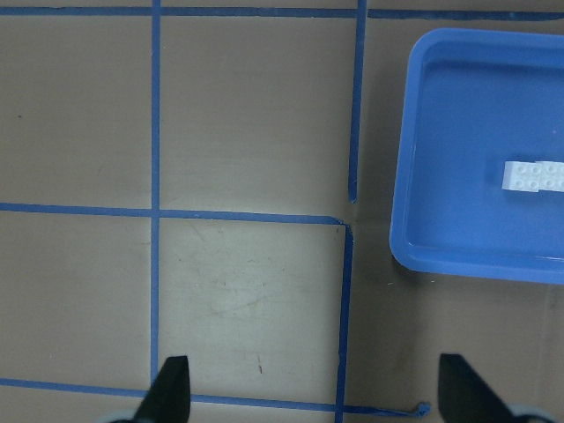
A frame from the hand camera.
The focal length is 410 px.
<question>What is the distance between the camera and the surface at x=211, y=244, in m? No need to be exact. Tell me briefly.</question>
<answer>Looks like 0.51 metres.</answer>
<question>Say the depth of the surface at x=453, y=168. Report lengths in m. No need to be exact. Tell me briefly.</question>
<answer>0.48 metres or so.</answer>
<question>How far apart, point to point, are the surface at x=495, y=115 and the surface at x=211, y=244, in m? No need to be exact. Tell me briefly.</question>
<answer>Somewhere around 0.37 metres.</answer>
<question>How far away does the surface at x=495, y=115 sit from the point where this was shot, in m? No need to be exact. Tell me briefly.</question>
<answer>It's about 0.47 metres away.</answer>
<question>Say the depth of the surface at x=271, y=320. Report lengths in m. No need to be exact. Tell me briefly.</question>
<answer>Around 0.51 metres.</answer>
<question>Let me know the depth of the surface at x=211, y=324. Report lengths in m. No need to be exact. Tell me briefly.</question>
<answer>I'd estimate 0.52 metres.</answer>
